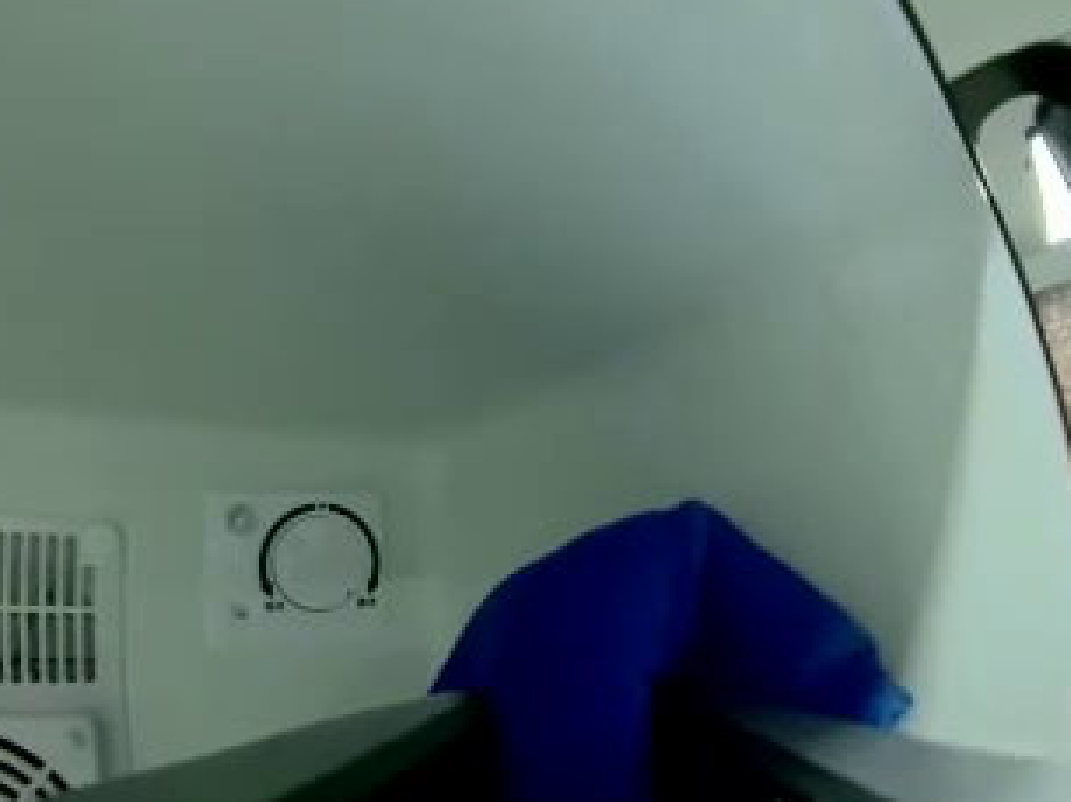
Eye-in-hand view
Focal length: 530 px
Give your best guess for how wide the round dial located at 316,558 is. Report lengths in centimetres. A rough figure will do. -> My estimate is 4 centimetres.
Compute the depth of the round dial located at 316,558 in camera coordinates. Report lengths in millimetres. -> Around 183 millimetres.
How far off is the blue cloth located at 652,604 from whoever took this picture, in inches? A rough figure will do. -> About 4 inches.
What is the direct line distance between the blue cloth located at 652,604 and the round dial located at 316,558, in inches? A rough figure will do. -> Approximately 5 inches.
